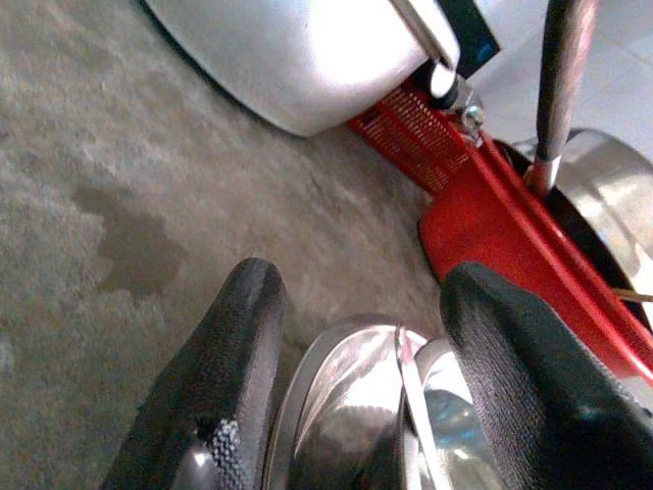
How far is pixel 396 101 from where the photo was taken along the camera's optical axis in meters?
0.411

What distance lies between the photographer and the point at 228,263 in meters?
0.171

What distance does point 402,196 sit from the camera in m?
0.439

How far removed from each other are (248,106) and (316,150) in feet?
0.256

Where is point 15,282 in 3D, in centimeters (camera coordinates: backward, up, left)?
(-10.6, -1.1, 8.0)

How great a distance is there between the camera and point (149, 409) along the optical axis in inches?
2.39

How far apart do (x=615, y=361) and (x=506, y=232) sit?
0.116 m

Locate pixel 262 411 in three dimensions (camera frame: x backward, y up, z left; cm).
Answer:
(-6.8, -2.8, 1.1)

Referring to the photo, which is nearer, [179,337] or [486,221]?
[179,337]

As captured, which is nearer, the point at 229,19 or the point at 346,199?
the point at 229,19

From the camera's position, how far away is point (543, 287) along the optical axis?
0.293 metres

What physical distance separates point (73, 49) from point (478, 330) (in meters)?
0.195

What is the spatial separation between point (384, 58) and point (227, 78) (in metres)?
0.095

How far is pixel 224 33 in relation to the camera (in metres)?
0.231

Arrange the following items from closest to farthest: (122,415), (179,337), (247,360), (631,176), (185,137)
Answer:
(247,360)
(122,415)
(179,337)
(185,137)
(631,176)

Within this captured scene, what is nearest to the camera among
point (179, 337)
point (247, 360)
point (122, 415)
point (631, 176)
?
point (247, 360)

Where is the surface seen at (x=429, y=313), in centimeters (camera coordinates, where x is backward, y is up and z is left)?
(-30.7, -5.4, -7.6)

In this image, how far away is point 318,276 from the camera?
0.719ft

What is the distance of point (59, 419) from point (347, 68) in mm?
221

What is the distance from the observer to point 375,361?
0.150 meters

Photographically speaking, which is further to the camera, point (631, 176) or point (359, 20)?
point (631, 176)

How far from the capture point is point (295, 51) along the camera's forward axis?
23.3 centimetres

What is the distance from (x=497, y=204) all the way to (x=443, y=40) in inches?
5.30
